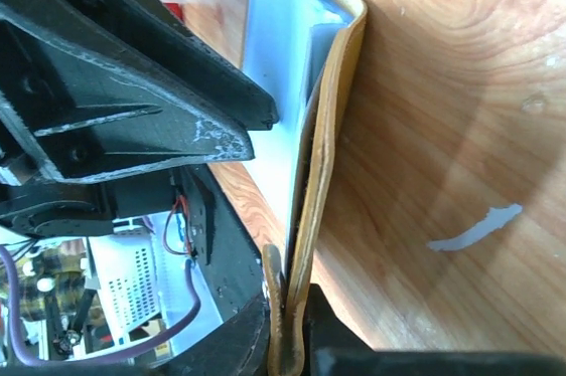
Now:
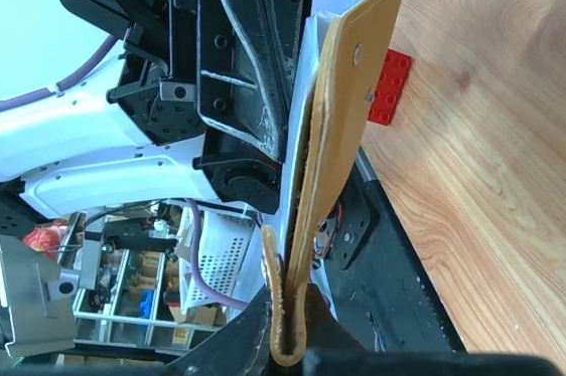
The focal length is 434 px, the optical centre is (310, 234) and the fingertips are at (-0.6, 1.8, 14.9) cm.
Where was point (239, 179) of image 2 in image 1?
[45, 225]
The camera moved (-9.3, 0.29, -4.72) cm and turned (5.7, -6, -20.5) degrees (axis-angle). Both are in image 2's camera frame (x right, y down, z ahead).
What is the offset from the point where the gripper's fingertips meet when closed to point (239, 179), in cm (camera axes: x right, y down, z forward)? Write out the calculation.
Same point in image 1: (45, 225)
Lens distortion: small
Corrected for the turn = (45, 225) rotated by (-5.7, 6, 20.5) degrees = (116, 188)
Parallax in x = 116 - 239 = -123 px
Pixels from centre = 116 - 310 = -194 px
Depth = (focal length × move right - pixels from centre × move ahead) / parallax = (434 × (-9.3) - (-194) × (-4.72)) / (-123) = (-4036.2 - 915.68) / (-123) = -4951.88 / (-123) = 40.3 cm
Right of the camera = (x - centre x) × depth / focal length = (239 - 310) × 40.3 / 434 = -6.6 cm
Down from the camera = (y - centre y) × depth / focal length = (179 - 234) × 40.3 / 434 = -5.1 cm
From the fingertips = (right, down, depth) - fingertips = (-6.6, -5.1, 40.3) - (-0.6, 1.8, 14.9) = (-6.0, -6.9, 25.4) cm
Between the fingers? no
